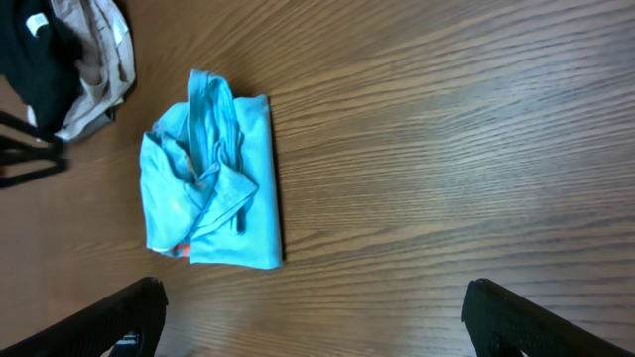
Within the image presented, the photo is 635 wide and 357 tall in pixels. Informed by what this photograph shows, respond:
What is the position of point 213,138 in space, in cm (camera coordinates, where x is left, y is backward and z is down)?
(11.8, -37.7, -4.5)

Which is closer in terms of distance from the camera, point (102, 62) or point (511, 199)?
point (511, 199)

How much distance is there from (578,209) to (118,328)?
0.903 ft

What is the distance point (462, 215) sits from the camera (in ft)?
0.870

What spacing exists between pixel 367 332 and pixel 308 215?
13.1cm

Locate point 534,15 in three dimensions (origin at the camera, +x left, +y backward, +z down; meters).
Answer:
(-0.162, -0.235, -0.119)

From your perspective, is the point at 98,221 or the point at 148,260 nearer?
the point at 148,260

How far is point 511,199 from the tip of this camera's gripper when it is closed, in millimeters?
215

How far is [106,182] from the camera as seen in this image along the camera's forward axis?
1.977 ft

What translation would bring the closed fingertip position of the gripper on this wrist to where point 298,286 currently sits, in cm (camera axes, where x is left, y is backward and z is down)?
(1.8, -26.6, 8.7)

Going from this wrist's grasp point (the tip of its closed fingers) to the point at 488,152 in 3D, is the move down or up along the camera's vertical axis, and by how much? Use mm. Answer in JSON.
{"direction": "up", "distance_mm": 55}

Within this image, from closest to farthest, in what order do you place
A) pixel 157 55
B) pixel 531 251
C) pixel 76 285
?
1. pixel 531 251
2. pixel 157 55
3. pixel 76 285

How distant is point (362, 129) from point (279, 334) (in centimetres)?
25.6

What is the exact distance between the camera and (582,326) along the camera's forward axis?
0.734ft

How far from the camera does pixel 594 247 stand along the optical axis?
21.9 cm

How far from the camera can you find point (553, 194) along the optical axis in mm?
231

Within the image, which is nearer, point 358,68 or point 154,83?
point 358,68

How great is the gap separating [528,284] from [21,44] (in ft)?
2.596

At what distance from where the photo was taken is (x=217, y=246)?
39.9cm

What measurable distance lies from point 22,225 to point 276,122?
0.943 meters

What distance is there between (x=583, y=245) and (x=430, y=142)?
0.130 m

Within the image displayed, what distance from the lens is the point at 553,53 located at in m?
0.230

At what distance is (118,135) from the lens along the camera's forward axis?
1.886 feet

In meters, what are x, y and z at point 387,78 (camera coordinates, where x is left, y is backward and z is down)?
(-0.068, -0.298, -0.091)

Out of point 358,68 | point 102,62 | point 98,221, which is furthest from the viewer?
point 98,221

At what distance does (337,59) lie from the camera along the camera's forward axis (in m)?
0.326

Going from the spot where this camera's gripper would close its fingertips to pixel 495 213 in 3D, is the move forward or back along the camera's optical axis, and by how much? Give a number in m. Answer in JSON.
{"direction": "forward", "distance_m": 0.157}
